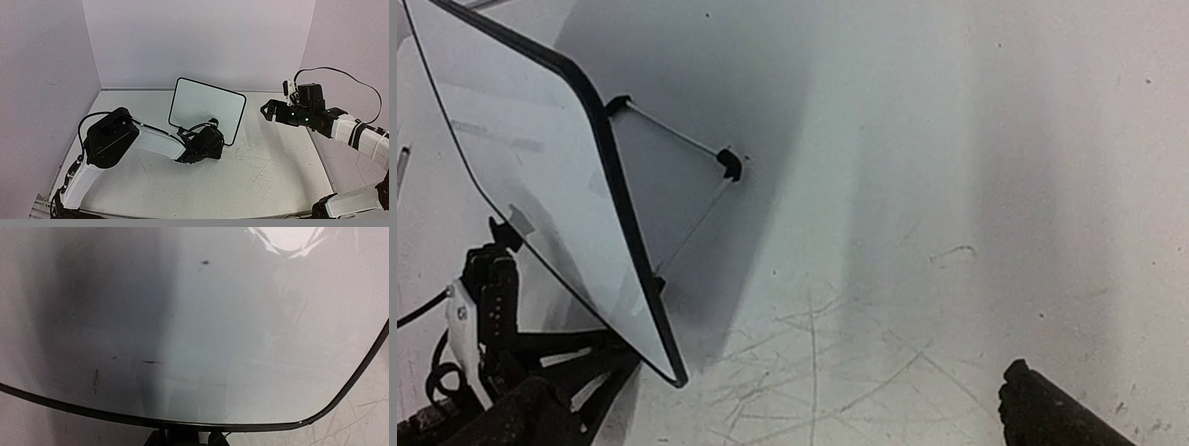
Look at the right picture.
Would the gripper have to move left or right to meet the board at (547, 162)? Answer: left
Would the board at (547, 162) remain out ahead of the end effector after it moves 4 inches forward? (yes/no) Answer: yes
